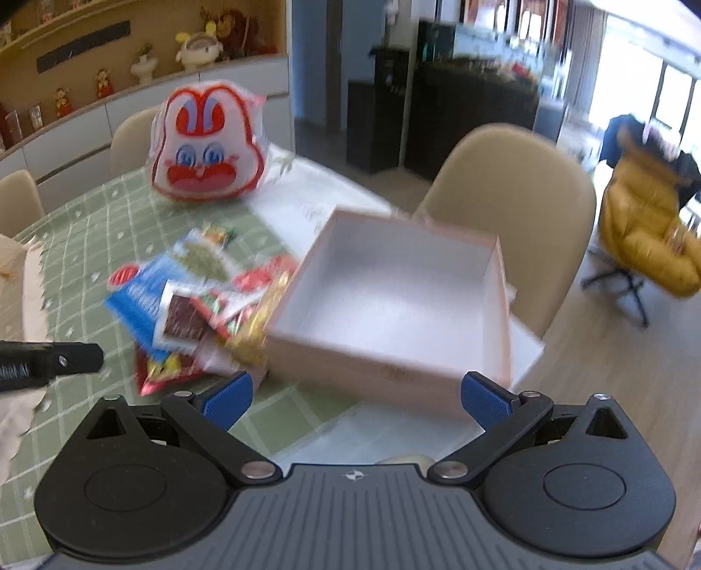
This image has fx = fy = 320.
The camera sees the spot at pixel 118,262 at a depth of 40 centimeters.
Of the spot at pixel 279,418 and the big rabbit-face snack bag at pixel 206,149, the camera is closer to the spot at pixel 279,418.
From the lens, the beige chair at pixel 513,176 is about 61 centimeters away.
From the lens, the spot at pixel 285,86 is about 128 centimeters away.
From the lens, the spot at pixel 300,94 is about 304 centimeters away.
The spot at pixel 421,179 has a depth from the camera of 238 centimeters.
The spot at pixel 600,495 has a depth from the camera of 4 centimeters.
